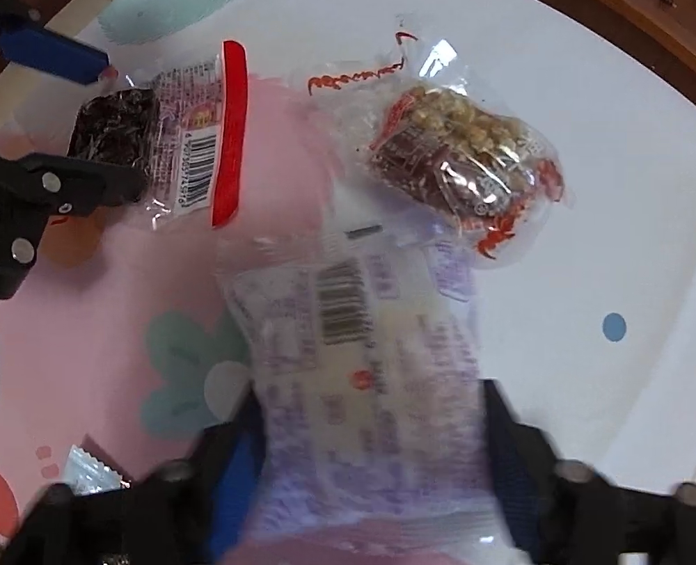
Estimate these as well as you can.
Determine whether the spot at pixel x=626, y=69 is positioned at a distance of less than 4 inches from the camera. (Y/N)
N.
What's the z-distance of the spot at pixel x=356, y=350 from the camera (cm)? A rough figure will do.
9 centimetres.
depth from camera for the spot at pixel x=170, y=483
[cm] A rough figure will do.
7 centimetres.
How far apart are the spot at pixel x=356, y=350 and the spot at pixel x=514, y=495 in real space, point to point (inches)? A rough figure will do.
2 inches.
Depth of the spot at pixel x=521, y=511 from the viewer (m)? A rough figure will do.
0.07 metres.
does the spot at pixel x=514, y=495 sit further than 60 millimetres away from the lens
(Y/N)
Y.
